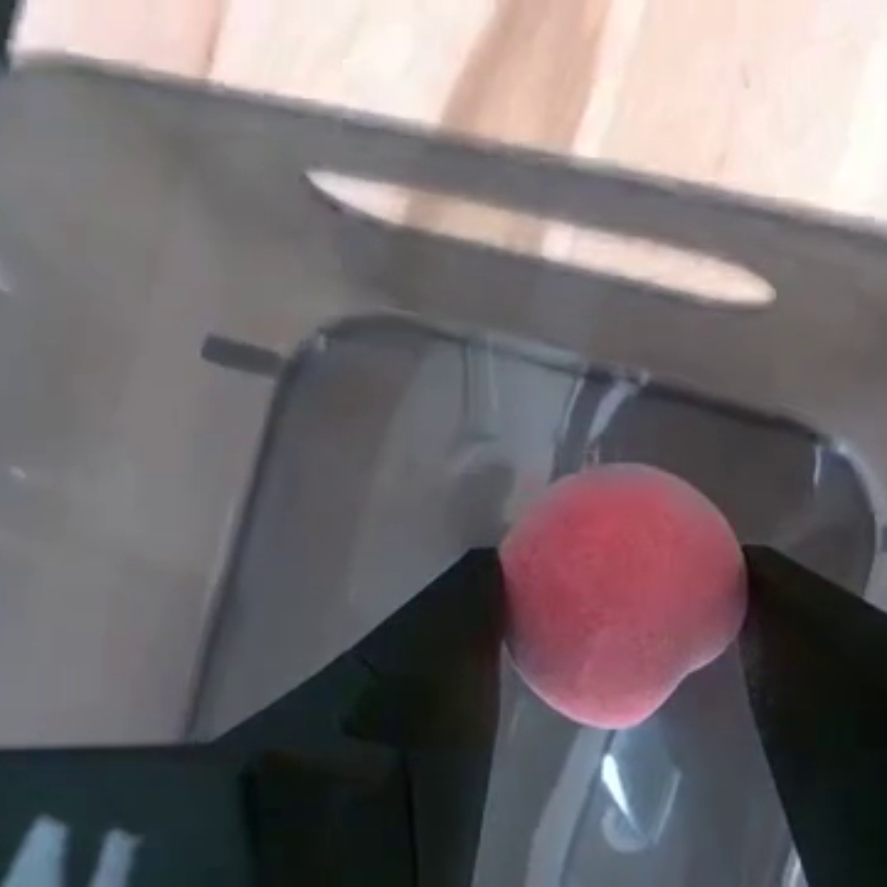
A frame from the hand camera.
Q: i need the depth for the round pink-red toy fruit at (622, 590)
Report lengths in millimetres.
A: 98 mm
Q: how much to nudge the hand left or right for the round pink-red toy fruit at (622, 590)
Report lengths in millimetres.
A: left 2 mm
